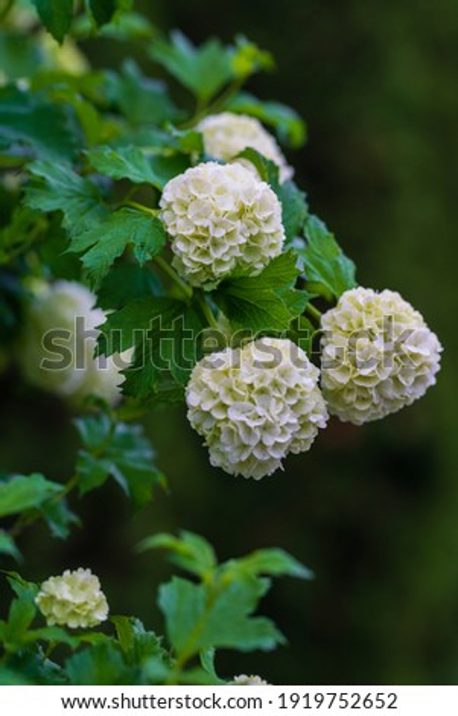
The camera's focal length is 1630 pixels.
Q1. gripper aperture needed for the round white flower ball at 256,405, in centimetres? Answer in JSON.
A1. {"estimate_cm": 6.8}

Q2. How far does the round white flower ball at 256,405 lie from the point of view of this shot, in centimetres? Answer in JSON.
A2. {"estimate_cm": 83.2}

